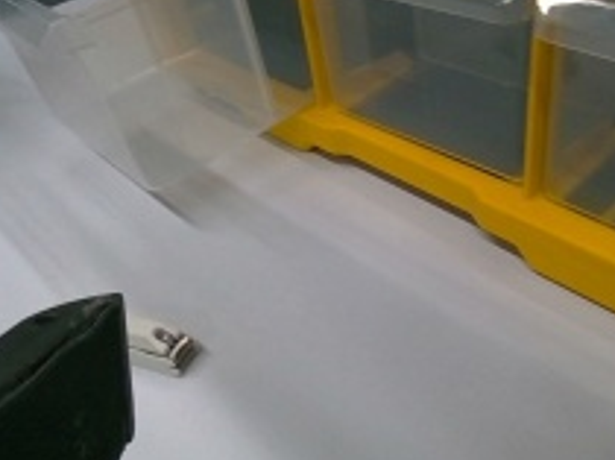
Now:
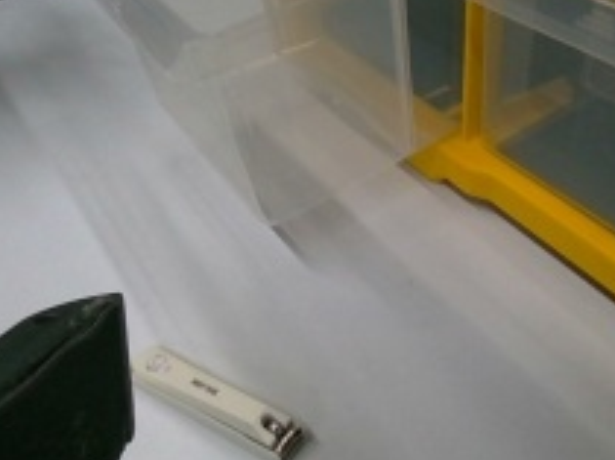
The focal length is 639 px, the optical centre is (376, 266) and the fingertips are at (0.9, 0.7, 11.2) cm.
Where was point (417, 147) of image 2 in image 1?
[279, 119]
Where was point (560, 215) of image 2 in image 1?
[402, 150]
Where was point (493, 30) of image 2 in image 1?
[322, 7]
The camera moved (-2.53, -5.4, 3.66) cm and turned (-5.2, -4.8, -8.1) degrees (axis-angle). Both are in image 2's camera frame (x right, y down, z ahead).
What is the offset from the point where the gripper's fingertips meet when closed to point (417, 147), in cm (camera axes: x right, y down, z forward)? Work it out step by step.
Same point in image 1: (279, 119)
Lens distortion: small
With the camera's turn undone = (279, 119) rotated by (5.2, 4.8, 8.1) degrees = (357, 49)
Parallax in y = 49 - 147 = -98 px
Pixels from centre = 49 - 266 = -217 px
Depth = (focal length · move down - pixels from centre · move ahead) / parallax = (639 · (-5.4) - (-217) · 3.66) / (-98) = (-3450.6 - (-794.22)) / (-98) = -2656.38 / (-98) = 27.1 cm
Right of the camera = (x - centre x) · depth / focal length = (417 - 376) · 27.1 / 639 = 1.7 cm
Down from the camera = (y - centre y) · depth / focal length = (147 - 266) · 27.1 / 639 = -5.0 cm
Offset = (right, down, depth) - fingertips = (1.7, -5.0, 27.1) - (0.9, 0.7, 11.2) = (0.8, -5.7, 15.9) cm
Between the fingers? no
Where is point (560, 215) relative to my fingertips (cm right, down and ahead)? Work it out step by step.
Same point in image 1: (402, 150)
Lens distortion: small
With the camera's turn undone = (402, 150) rotated by (5.2, 4.8, 8.1) degrees = (478, 97)
Parallax in y = 97 - 215 = -118 px
Pixels from centre = 97 - 266 = -169 px
Depth = (focal length · move down - pixels from centre · move ahead) / parallax = (639 · (-5.4) - (-169) · 3.66) / (-118) = (-3450.6 - (-618.54)) / (-118) = -2832.06 / (-118) = 24.0 cm
Right of the camera = (x - centre x) · depth / focal length = (560 - 376) · 24.0 / 639 = 6.9 cm
Down from the camera = (y - centre y) · depth / focal length = (215 - 266) · 24.0 / 639 = -1.9 cm
Offset = (right, down, depth) - fingertips = (6.9, -1.9, 24.0) - (0.9, 0.7, 11.2) = (6.0, -2.6, 12.8) cm
Between the fingers? no
